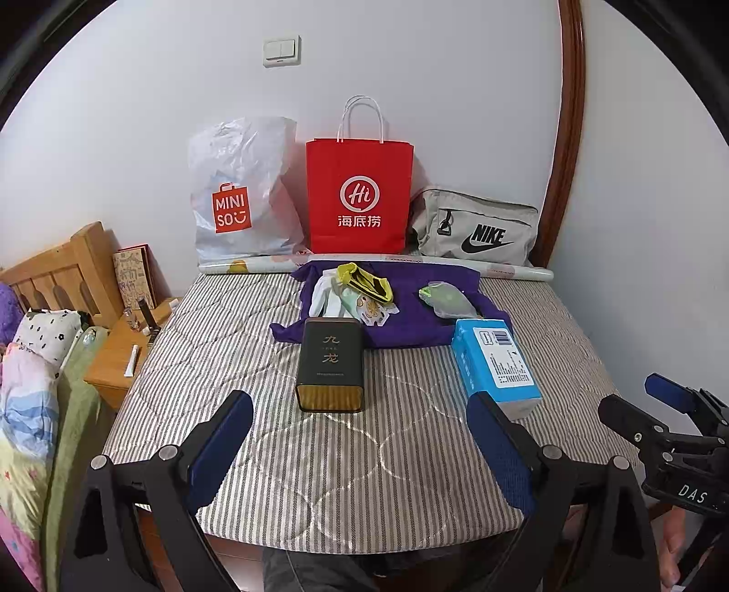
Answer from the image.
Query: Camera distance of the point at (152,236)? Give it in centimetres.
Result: 67.2
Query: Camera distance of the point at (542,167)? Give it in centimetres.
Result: 63.0
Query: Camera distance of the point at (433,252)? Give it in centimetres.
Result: 64.1
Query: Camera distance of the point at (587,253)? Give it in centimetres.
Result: 58.8
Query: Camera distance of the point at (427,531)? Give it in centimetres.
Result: 23.3
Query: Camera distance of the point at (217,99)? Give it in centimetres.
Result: 46.6
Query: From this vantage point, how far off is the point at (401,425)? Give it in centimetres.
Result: 34.0
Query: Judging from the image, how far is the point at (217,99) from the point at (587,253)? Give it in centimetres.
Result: 107.1
